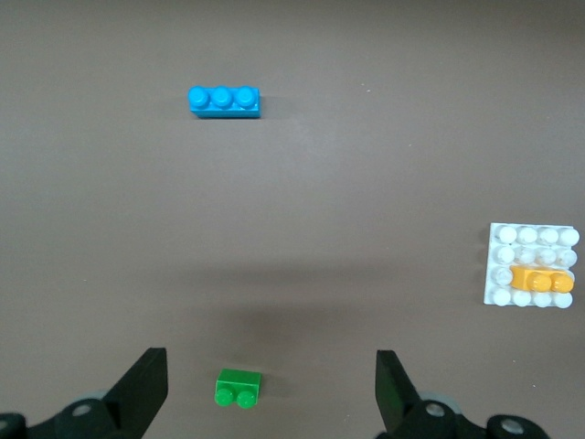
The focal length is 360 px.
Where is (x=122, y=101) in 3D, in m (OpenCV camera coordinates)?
(-0.254, -0.179, 0.519)

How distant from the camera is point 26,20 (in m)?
0.507

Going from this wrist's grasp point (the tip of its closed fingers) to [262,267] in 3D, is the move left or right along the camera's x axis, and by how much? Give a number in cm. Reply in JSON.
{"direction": "left", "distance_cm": 3.9}

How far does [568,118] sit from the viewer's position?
1.739 feet

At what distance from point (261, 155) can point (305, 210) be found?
105 millimetres

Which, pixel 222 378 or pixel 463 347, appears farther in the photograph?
pixel 463 347

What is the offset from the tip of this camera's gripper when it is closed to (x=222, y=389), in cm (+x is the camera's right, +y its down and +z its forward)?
(-9.4, 17.5, 34.0)

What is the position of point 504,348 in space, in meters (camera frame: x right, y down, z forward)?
(0.334, 0.201, 0.562)

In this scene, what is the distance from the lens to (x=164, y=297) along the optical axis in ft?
1.788

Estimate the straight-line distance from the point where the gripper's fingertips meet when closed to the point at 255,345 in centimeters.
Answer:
41.3

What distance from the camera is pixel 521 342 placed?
56.2 cm

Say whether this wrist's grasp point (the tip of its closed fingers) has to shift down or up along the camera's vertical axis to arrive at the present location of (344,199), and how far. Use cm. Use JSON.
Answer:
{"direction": "up", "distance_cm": 9.8}

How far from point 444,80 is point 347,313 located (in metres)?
0.379

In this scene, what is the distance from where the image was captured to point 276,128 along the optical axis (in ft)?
1.724

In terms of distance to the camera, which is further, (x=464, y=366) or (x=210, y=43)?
(x=464, y=366)

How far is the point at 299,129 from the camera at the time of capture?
52.6cm

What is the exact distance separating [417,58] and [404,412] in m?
0.527

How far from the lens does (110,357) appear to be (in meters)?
0.552

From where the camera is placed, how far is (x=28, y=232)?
533 millimetres

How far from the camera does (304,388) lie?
56.1 cm

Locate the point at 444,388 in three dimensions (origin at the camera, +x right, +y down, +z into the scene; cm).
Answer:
(24.0, 26.5, 56.5)

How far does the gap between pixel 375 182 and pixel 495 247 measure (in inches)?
8.31

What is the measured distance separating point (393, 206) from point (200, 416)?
451mm

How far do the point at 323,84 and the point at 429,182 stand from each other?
0.709 feet
